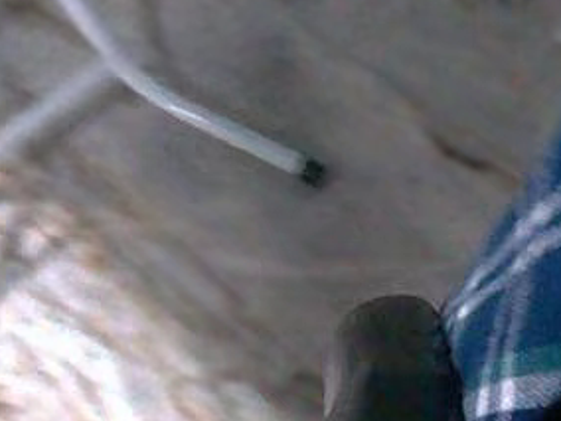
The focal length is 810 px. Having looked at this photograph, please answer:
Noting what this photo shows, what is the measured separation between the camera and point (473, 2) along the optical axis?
1002mm

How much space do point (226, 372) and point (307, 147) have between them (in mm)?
275

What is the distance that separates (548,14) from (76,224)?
603mm

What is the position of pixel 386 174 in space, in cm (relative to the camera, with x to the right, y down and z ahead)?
(11.8, -3.8, 89.0)

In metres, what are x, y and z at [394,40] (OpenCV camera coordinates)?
(0.139, -0.203, 0.989)

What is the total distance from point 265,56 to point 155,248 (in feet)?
0.917

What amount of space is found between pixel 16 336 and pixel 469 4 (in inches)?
25.46

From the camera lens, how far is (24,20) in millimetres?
1108

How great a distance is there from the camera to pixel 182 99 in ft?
2.861

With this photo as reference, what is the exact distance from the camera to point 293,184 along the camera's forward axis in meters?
0.905

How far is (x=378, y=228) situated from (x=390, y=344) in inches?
31.15

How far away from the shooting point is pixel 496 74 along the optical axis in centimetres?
93.4

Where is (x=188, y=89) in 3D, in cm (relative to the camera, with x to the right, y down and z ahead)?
(-10.4, -13.9, 100.0)

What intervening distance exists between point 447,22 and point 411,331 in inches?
38.03

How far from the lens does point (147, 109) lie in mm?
993

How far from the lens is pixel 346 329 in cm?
8.2

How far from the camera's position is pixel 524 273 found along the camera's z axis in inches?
2.84

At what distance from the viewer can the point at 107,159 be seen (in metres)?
0.965
